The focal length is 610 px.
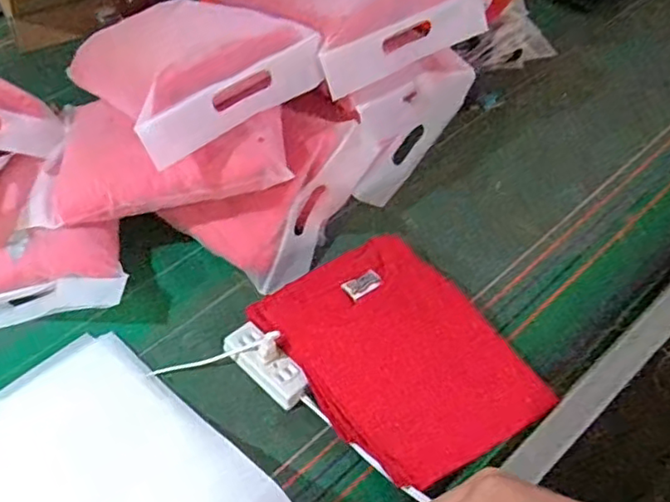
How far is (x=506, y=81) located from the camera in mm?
1166

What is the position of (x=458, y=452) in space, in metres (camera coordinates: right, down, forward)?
(0.124, 0.210, 0.641)

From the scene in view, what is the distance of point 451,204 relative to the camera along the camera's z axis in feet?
3.05

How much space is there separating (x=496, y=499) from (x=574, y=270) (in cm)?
55.1

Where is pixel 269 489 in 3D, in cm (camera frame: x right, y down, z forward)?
(-5.6, 20.3, 49.4)

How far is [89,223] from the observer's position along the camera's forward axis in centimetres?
70.8

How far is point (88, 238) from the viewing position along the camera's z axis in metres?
0.71

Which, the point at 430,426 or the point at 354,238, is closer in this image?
the point at 430,426

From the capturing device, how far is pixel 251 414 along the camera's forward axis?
658 mm

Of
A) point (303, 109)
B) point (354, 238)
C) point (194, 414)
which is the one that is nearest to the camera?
point (194, 414)

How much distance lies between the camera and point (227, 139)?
2.313ft

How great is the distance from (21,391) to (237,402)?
25.2 cm

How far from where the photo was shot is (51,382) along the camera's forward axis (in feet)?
2.12

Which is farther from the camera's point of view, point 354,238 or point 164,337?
point 354,238

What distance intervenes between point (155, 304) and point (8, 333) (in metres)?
0.19

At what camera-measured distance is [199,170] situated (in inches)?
27.62

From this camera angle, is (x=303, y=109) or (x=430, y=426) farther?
(x=303, y=109)

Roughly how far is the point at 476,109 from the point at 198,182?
0.53 meters

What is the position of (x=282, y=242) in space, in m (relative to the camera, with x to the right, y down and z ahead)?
(-0.070, -0.009, 0.783)

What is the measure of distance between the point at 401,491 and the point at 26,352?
45.8cm

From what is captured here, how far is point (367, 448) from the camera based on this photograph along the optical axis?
0.62m

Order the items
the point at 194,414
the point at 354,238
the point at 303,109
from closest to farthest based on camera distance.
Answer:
the point at 194,414 → the point at 303,109 → the point at 354,238

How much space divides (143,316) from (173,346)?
64mm
